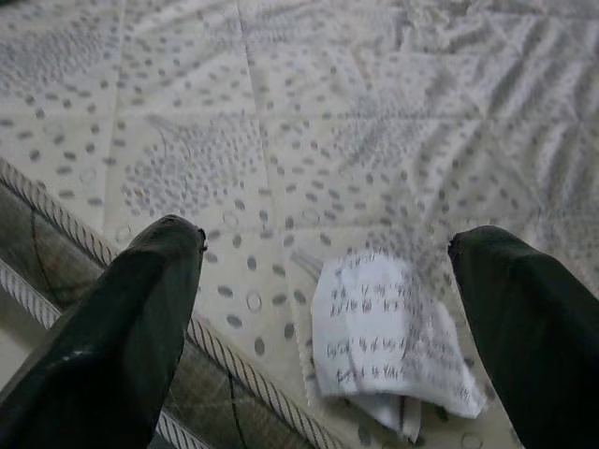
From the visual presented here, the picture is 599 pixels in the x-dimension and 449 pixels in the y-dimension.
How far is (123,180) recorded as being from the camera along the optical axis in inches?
9.30

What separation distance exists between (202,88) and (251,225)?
13.3cm

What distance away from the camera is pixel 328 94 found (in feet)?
1.03

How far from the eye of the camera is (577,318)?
0.197ft

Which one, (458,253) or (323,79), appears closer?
(458,253)

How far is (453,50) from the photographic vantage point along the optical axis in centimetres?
38.8

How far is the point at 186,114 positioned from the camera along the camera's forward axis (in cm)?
27.6

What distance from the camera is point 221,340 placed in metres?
0.19

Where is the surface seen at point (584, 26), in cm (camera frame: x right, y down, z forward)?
(35.4, -24.6, 47.2)

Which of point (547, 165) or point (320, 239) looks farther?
point (547, 165)

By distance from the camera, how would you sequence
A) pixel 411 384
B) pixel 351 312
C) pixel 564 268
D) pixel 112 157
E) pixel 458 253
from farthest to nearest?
pixel 112 157 → pixel 351 312 → pixel 411 384 → pixel 458 253 → pixel 564 268

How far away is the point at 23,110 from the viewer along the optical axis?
0.836 ft

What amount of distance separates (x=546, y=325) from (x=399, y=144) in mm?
244

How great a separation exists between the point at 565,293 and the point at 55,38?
1.228 feet

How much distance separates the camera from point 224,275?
211 mm

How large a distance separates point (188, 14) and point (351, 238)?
0.27 meters

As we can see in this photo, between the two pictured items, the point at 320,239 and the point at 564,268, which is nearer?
the point at 564,268

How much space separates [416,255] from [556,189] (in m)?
0.15

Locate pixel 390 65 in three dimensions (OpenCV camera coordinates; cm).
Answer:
(8.5, -14.9, 35.4)

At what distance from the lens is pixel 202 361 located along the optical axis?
0.19 metres

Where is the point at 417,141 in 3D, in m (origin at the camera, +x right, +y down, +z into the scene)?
(0.093, -0.064, 0.299)

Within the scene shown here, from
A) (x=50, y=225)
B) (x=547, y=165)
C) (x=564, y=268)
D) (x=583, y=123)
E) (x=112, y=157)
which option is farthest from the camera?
(x=583, y=123)

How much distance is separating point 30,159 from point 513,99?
39.7cm
